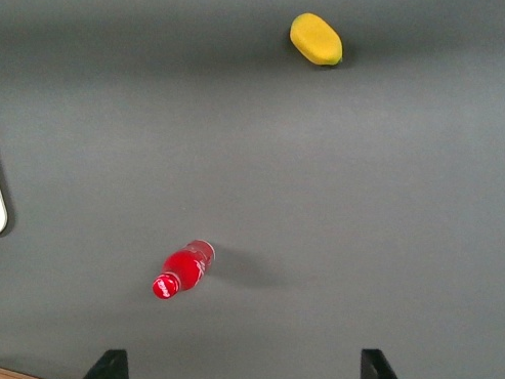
Turn the image a quarter turn counterclockwise. Which of the bottle near (180, 269) or the fruit near (317, 38) would then be further left?
The fruit.
Using column numbers that increase to the right, is the column of the fruit near (317, 38) the smaller number compared with the bottle near (180, 269)?
No.
From the camera's view, which of right or left makes the statement 'the bottle near (180, 269) lies to the ___ of the fruit near (317, 38)' true?
Left.
